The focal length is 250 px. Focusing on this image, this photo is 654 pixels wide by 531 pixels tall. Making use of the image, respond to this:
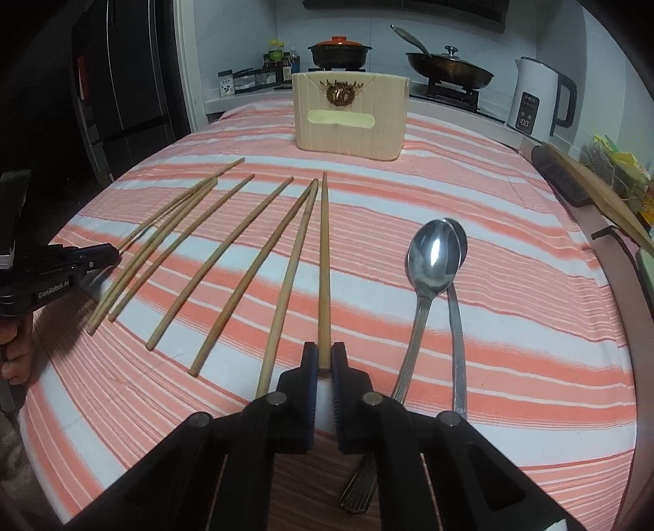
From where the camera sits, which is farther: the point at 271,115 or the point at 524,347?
the point at 271,115

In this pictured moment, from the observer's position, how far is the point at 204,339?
0.14 metres

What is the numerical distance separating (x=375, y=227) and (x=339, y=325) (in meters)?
0.10

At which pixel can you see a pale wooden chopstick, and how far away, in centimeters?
(324,266), 17.8 centimeters

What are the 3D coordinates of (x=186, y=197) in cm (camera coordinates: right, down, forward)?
(-16.5, -10.3, 25.9)

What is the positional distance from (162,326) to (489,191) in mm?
371

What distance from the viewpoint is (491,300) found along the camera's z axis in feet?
0.50

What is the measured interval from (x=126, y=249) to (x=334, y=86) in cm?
31.0

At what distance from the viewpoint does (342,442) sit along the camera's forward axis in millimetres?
61

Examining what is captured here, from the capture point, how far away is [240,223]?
8.54 inches

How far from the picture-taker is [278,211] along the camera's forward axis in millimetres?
226

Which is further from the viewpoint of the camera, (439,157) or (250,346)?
(439,157)

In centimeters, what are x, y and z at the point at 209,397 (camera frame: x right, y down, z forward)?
(-6.2, 6.3, 11.6)

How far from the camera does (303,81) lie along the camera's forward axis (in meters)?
0.25

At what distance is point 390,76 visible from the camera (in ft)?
0.71

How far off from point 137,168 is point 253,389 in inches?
20.83

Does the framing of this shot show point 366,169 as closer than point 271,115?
Yes

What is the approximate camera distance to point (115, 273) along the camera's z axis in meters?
0.18
